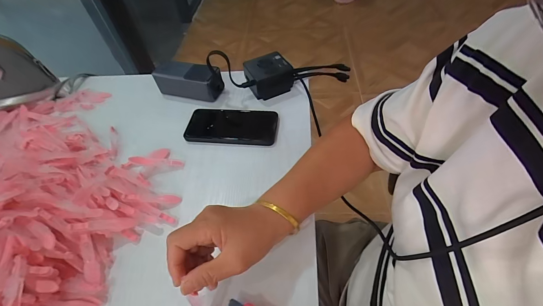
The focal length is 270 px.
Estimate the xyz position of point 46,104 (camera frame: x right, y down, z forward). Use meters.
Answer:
(-0.460, -0.100, 0.543)

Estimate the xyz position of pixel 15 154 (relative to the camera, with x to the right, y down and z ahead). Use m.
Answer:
(-0.393, 0.003, 0.408)

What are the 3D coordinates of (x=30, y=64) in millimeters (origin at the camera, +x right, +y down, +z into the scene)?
(-466, -171, 514)

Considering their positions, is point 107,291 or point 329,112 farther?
point 329,112

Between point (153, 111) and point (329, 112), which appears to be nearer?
point (153, 111)

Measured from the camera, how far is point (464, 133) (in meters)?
0.237

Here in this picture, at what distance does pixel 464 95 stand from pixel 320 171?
6.39 inches

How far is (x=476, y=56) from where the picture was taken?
0.222 meters

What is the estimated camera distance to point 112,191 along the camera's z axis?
37.5 centimetres

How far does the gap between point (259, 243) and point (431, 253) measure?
0.517 ft

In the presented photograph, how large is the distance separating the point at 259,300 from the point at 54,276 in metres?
0.237

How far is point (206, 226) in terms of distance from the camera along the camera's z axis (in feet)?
0.822

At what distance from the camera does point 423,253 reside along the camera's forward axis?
24.7 cm

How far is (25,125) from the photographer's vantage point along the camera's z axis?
1.642ft

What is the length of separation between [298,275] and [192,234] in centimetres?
14.3

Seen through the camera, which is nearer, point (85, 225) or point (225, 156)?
point (85, 225)

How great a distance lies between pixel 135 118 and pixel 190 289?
0.400m

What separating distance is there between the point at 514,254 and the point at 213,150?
385 millimetres

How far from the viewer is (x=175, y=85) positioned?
52.2cm

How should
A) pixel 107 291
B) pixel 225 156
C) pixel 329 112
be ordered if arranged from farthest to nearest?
pixel 329 112 → pixel 225 156 → pixel 107 291

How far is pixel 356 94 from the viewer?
1820mm

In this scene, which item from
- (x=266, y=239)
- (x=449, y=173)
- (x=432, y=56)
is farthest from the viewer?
(x=432, y=56)

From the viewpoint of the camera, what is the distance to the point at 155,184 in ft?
1.372
